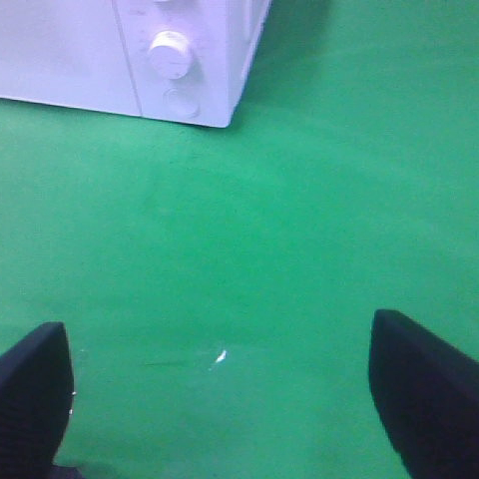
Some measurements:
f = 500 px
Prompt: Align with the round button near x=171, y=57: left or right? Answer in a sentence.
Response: Measured against the claw, the round button near x=171, y=57 lies left.

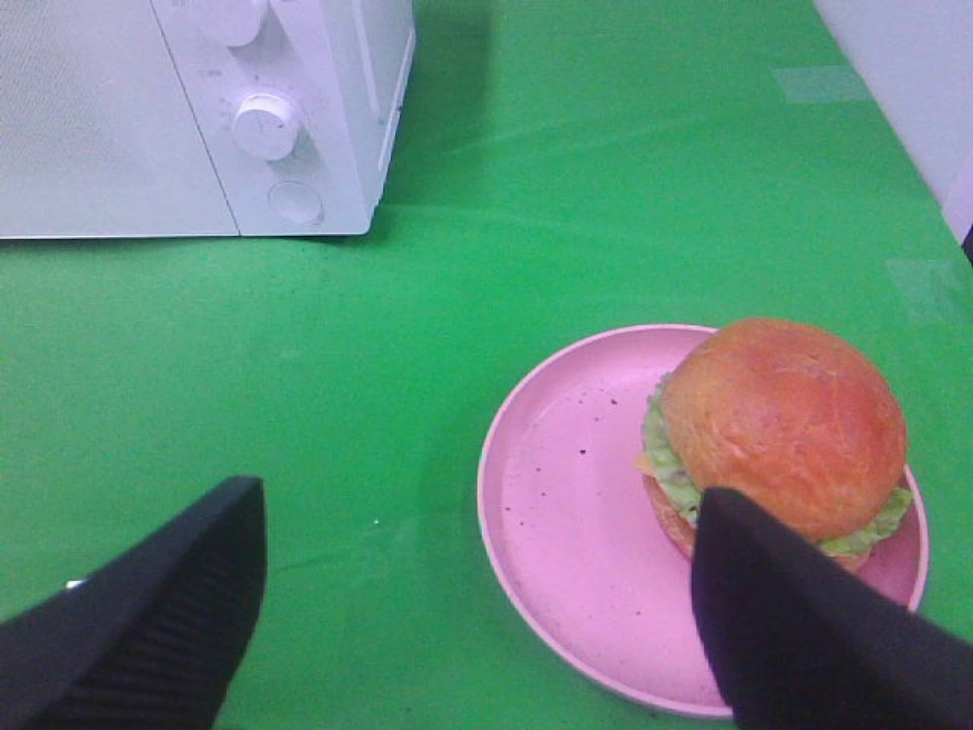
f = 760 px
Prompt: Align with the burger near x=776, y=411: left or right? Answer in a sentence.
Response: Measured against the claw, the burger near x=776, y=411 lies right.

